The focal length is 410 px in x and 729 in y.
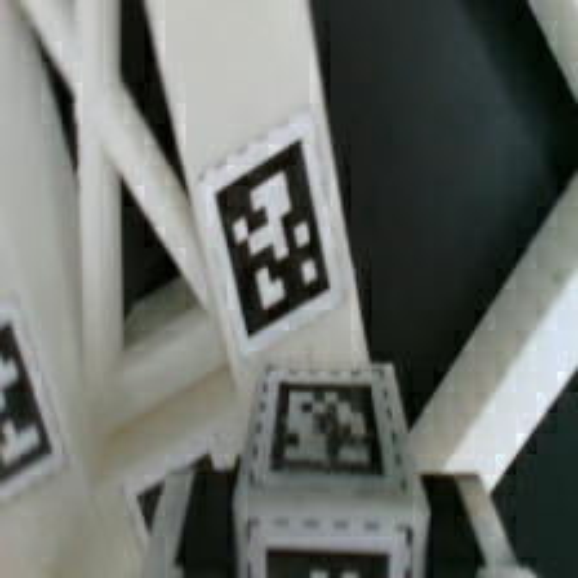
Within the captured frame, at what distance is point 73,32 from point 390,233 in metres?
0.136

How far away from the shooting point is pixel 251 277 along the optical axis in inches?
3.52

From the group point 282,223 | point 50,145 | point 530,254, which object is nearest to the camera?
point 282,223

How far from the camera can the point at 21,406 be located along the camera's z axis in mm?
95

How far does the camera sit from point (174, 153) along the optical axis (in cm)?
18.2

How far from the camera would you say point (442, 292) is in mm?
193

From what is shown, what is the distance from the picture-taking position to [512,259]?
0.624ft

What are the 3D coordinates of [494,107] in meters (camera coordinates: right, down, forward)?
(0.087, -0.043, 0.178)

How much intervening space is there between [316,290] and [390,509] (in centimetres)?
3.6

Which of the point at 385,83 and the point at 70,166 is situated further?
the point at 385,83

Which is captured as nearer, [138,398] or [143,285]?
[138,398]

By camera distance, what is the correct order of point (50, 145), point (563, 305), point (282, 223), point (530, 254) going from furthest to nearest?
point (530, 254) → point (563, 305) → point (50, 145) → point (282, 223)

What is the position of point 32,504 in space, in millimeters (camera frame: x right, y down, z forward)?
(-64, 30, 100)

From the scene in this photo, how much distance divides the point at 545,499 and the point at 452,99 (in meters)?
0.130

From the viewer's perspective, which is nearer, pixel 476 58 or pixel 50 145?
pixel 50 145

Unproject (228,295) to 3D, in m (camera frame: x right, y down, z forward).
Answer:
(-0.014, 0.001, 0.090)

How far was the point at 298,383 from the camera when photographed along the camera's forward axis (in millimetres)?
80

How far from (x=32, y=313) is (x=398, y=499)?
83 millimetres

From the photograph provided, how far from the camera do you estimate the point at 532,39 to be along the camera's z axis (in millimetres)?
173

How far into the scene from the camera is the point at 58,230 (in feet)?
0.345

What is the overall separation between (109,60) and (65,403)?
1.84 inches

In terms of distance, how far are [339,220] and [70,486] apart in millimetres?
74

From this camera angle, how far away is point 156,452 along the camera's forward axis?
98 millimetres
